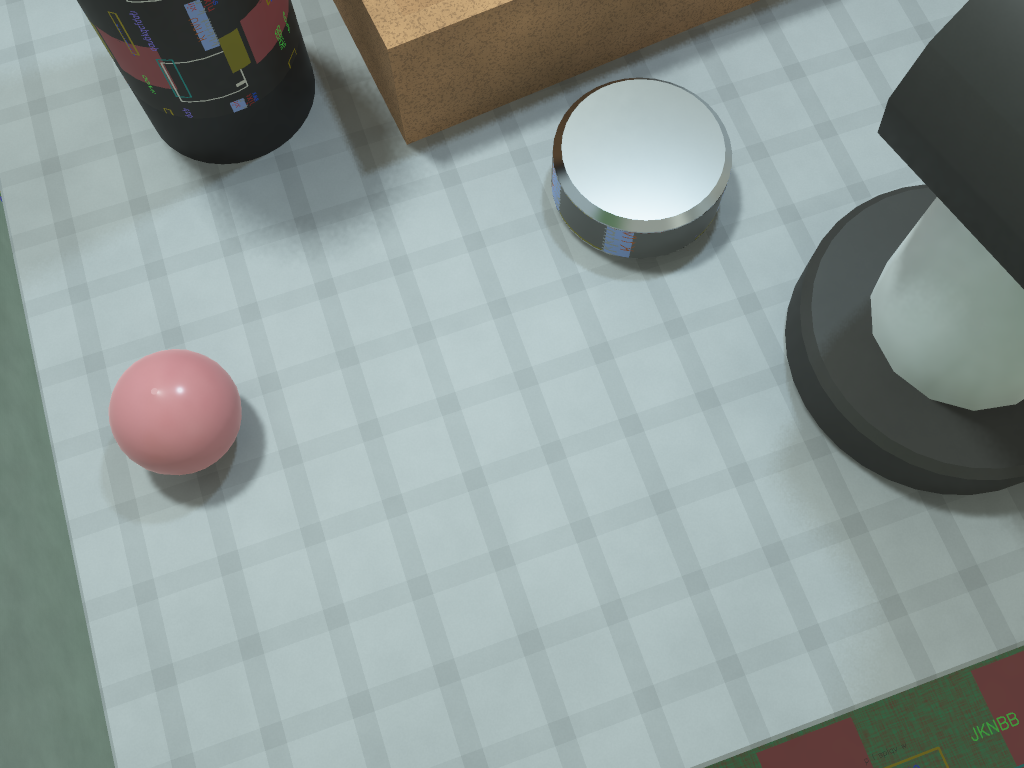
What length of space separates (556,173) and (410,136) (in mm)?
86

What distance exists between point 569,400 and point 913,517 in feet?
0.531

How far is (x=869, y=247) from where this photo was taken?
447mm

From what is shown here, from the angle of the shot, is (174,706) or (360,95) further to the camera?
(360,95)

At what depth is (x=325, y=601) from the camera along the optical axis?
432 mm

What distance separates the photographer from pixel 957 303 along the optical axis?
36.3 centimetres

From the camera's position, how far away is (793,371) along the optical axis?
45.7 centimetres

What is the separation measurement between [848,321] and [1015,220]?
141mm

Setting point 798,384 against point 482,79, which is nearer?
point 798,384

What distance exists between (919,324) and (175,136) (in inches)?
14.05

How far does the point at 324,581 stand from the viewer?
0.435 metres

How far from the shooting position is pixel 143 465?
421 millimetres

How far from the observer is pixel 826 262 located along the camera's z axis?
0.445 meters

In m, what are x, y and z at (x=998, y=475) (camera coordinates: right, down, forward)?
(0.203, 0.038, 0.414)

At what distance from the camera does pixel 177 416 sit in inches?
16.04

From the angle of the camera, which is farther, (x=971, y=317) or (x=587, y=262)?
(x=587, y=262)

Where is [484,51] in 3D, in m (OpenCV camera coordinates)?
(-0.013, -0.158, 0.470)
